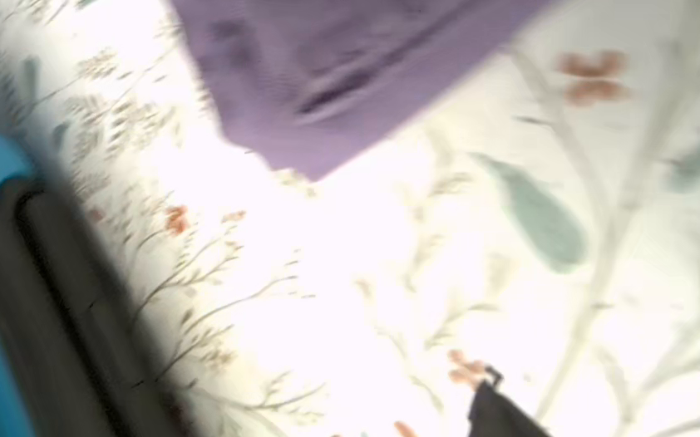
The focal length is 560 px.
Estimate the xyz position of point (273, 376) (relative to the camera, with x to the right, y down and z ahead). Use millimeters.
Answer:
(-33, 57, 234)

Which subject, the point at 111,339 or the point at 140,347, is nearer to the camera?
the point at 111,339

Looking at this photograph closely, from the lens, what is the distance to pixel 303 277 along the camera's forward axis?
21.4cm

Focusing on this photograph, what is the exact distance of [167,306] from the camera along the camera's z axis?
259 mm

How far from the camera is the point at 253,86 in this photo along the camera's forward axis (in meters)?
0.17

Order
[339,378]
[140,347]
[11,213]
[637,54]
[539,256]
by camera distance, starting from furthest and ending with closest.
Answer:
[140,347], [11,213], [339,378], [539,256], [637,54]

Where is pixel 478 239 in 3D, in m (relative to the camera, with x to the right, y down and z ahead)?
(0.034, 0.004, 0.178)

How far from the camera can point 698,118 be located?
145 mm

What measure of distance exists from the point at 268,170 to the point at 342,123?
2.12 inches

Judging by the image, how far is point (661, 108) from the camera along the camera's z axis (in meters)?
0.15

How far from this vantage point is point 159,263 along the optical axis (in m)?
0.26

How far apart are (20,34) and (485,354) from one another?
0.915 feet

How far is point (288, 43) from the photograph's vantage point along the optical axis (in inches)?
6.00

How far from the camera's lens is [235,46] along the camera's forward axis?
17.5cm

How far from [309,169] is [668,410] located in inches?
4.12

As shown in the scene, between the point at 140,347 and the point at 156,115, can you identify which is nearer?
the point at 156,115

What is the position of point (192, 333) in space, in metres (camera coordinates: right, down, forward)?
(-0.072, 0.048, 0.255)

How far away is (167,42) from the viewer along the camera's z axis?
22.2 cm

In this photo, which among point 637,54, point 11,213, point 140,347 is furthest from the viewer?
point 140,347

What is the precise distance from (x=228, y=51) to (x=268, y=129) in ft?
0.10

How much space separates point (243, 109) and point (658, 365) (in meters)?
0.12

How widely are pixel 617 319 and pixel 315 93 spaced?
0.300 ft

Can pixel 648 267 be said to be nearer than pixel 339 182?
Yes
